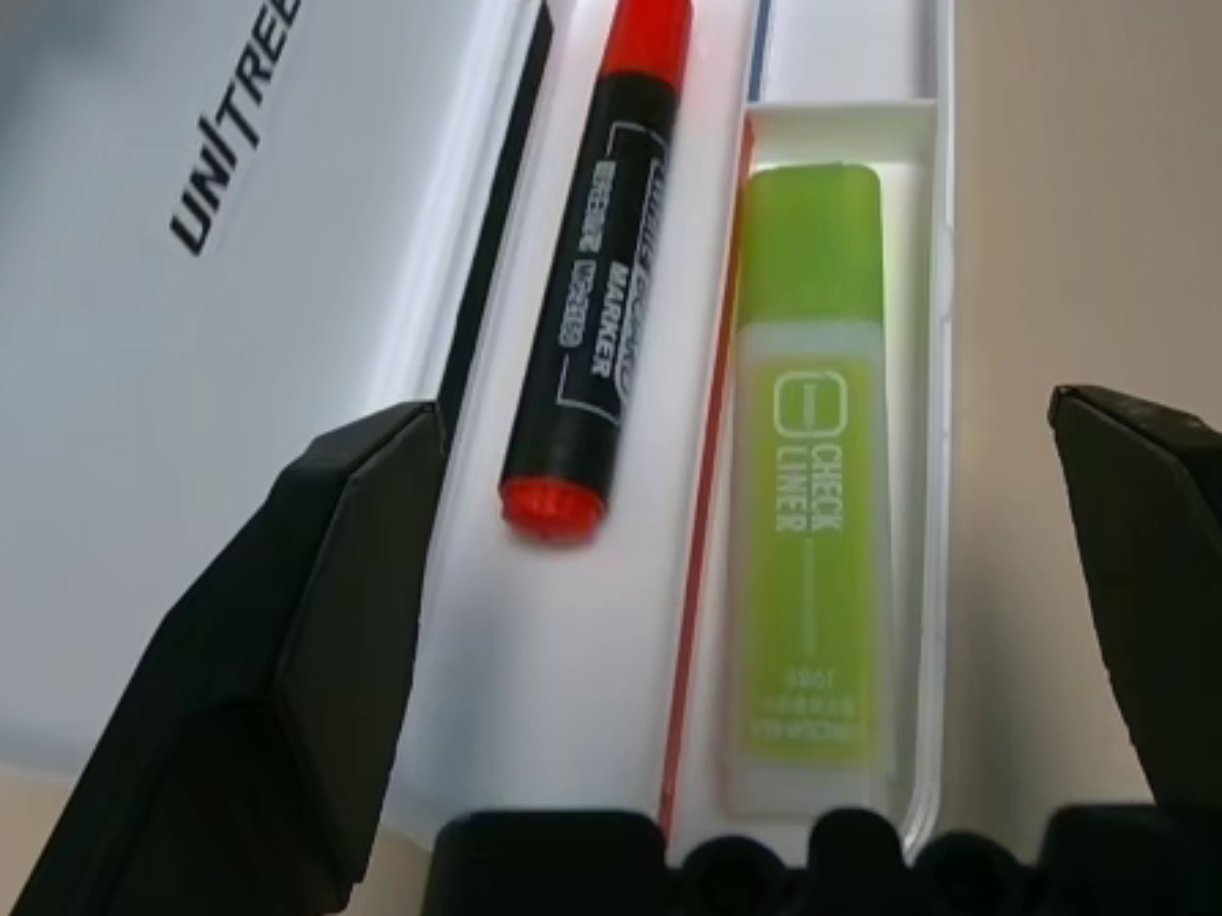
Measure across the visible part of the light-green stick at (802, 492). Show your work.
Real size ≈ 2.3 cm
Opposite edges: (734, 492), (887, 492)
Apparent size = 887 - 734 = 153 px
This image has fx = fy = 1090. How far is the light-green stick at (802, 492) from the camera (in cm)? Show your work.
Depth = focal length × real size / apparent size = 1090 × 2.3 / 153 = 16.4 cm
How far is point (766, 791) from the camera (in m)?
0.150
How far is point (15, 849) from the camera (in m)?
0.164
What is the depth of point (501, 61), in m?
0.221
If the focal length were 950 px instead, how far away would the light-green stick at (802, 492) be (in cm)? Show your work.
Depth = focal length × real size / apparent size = 950 × 2.3 / 153 = 14.3 cm
